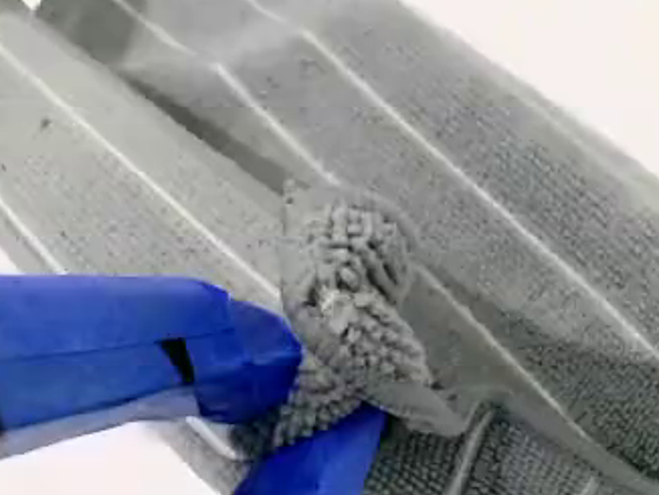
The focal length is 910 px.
Can you tell how far point column 360, row 122 is from the camera?
=> ~0.211m
Estimate how far point column 391, row 37 lies from point column 524, row 33 in the physical scene.
=> ~0.039m
Who is nearer to the camera, point column 524, row 33 or point column 530, row 138?
=> Point column 530, row 138
How far back from the lens is point column 391, row 37?
=> ~0.214m
What's the camera depth reading for point column 427, row 114?
=> ~0.201m
